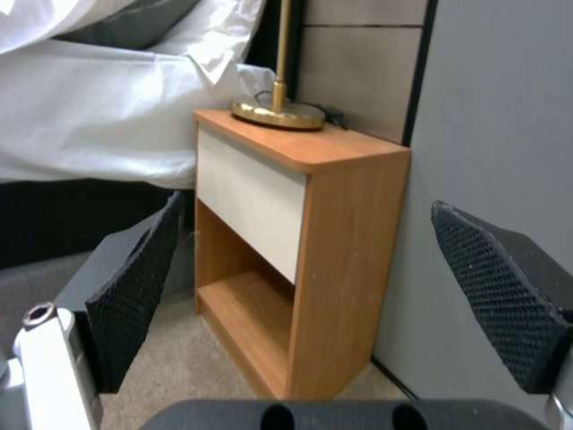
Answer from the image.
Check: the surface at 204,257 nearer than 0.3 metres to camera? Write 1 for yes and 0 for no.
0
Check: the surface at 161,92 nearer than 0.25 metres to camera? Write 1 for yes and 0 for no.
0
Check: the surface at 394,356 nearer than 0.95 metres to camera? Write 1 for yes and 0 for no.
1
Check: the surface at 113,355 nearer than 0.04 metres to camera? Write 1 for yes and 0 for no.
0
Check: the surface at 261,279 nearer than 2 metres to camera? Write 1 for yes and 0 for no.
1
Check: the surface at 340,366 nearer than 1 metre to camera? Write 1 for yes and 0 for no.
1
